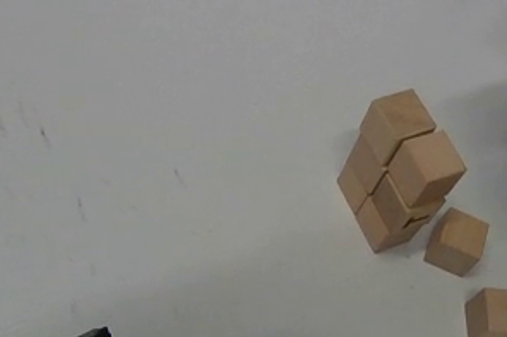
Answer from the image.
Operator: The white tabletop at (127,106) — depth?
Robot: It's about 45.1 centimetres away.
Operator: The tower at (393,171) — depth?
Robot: It's about 40.4 centimetres away.
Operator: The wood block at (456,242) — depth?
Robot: It's about 43.9 centimetres away.
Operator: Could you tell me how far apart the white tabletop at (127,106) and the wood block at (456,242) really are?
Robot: Around 23.8 centimetres.
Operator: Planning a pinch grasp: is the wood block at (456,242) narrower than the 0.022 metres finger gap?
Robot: nope
